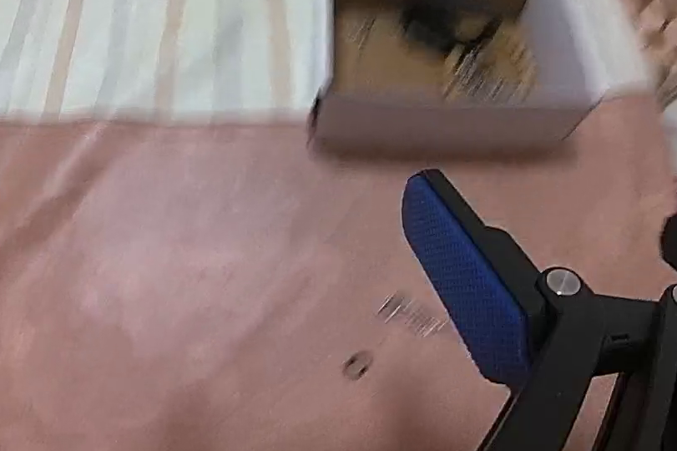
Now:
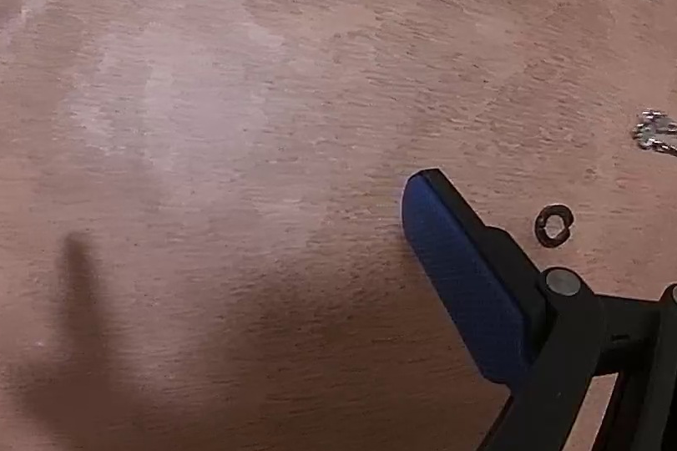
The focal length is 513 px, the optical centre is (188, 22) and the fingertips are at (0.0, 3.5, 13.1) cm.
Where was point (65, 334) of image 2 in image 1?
[78, 450]
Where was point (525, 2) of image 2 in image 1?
[346, 244]
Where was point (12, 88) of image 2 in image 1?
[42, 285]
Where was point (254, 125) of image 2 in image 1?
[188, 326]
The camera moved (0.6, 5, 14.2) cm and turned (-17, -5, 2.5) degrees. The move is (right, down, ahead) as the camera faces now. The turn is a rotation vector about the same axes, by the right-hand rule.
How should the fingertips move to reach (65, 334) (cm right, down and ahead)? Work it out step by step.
Same point in image 1: (78, 450)
Lens distortion: too large to triangulate
Depth by eye ≈ 13.9 cm
Right of the camera ≈ -3.9 cm
Down from the camera ≈ 10.0 cm
From the fingertips = (right, down, depth) − fingertips = (-3.9, 10.0, 13.9) − (0.0, 3.5, 13.1) = (-3.9, 6.5, 0.8) cm
Would the fingertips close on that exact spot? no
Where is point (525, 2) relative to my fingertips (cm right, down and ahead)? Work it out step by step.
Same point in image 1: (346, 244)
Lens distortion: too large to triangulate
Depth by eye ≈ 15.0 cm
Right of the camera ≈ 11.7 cm
Down from the camera ≈ -0.7 cm
From the fingertips = (right, down, depth) − fingertips = (11.7, -0.7, 15.0) − (0.0, 3.5, 13.1) = (11.7, -4.2, 1.9) cm
Would the fingertips close on that exact spot? no
